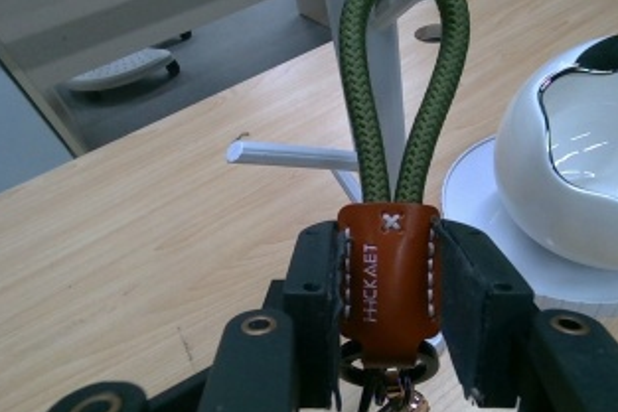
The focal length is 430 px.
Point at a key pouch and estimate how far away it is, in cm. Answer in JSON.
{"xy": [389, 286], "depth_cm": 8.8}
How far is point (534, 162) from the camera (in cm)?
21.5
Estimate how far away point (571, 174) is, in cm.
27.8
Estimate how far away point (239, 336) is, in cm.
6.8
